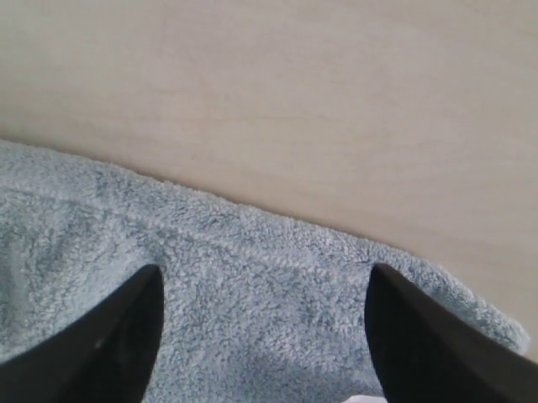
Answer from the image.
- jaw tip to the towel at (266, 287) distance: 0.059 metres
